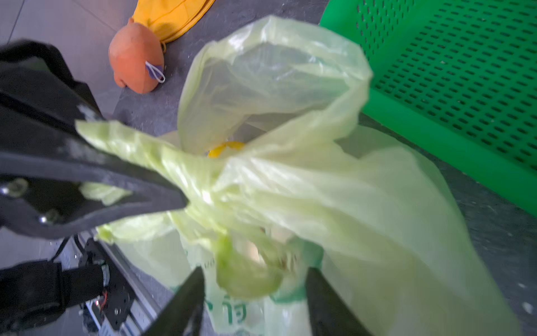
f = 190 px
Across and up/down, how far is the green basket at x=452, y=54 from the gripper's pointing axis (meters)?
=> 0.195 m right, 0.099 m up.
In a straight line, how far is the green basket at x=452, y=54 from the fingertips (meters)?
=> Roughly 0.271 m.
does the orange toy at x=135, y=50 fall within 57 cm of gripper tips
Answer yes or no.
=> yes
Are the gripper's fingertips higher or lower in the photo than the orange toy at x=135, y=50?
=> Lower.
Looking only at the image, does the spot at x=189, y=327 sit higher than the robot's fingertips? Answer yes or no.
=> No.
